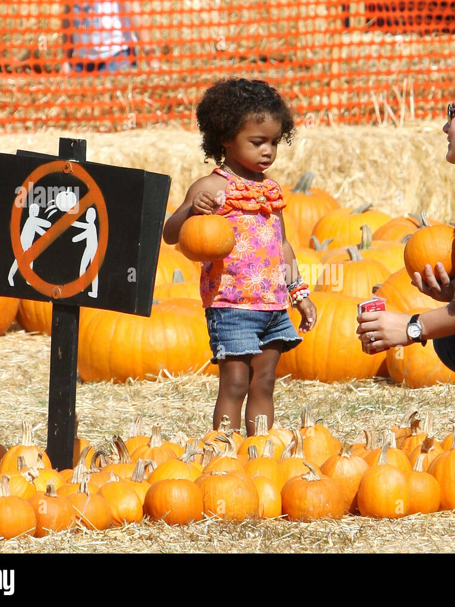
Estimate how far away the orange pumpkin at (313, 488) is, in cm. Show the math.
Opposite edges: (280, 494), (344, 494)
Real size ≈ 20.1 cm
Size in the image = 344 − 280 = 64 px
Focal length ≈ 1040 px
Distance from the camera = focal length × real size ÷ size in the image = 1040 × 20.1 ÷ 64 = 326.6 cm
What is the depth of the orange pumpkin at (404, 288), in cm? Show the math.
Opposite edges: (391, 274), (431, 309)
Real size ≈ 28.9 cm
Size in the image = √((431 − 391)² + (309 − 274)²) = 53 px
Distance from the camera = focal length × real size ÷ size in the image = 1040 × 28.9 ÷ 53 = 567.1 cm
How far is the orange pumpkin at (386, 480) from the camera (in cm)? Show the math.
Opposite edges: (386, 441), (386, 518)
Real size ≈ 24.4 cm
Size in the image = 518 − 441 = 77 px
Distance from the camera = focal length × real size ÷ size in the image = 1040 × 24.4 ÷ 77 = 329.6 cm
